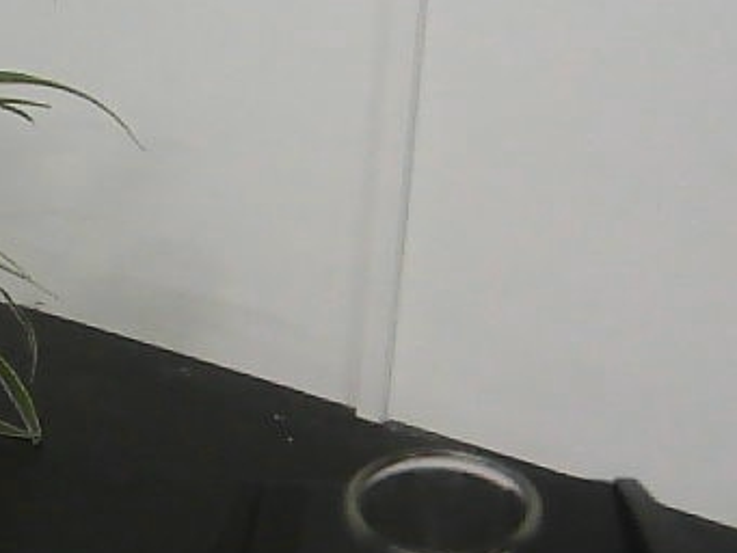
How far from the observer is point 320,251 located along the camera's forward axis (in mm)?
974

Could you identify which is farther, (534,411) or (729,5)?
(534,411)

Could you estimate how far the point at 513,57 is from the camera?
0.839m

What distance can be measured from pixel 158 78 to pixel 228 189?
0.121 meters

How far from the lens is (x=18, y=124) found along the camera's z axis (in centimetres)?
110.6

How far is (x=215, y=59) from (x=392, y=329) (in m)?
0.291

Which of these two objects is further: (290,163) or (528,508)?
(290,163)

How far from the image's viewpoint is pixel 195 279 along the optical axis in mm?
1053

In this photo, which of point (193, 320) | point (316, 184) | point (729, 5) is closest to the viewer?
point (729, 5)

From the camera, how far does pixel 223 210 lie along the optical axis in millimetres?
1013

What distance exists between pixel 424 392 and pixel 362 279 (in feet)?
0.382

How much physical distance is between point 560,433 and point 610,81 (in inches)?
11.93

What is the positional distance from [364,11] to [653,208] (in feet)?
0.948

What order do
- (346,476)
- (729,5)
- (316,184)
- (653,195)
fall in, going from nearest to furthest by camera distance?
(729,5), (653,195), (346,476), (316,184)

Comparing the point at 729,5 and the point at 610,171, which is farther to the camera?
the point at 610,171

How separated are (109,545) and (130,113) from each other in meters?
0.438

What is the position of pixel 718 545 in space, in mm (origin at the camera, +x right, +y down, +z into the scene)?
(272, 210, 818)

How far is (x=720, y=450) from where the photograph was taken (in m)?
0.843

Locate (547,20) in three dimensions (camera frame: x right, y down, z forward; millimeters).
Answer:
(139, -198, 818)

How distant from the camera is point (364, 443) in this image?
0.938 metres

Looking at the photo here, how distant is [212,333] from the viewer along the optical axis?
106.2 centimetres

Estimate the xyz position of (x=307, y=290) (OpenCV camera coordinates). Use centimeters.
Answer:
(-5.5, 1.4, 99.2)

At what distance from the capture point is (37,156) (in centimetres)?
110.7
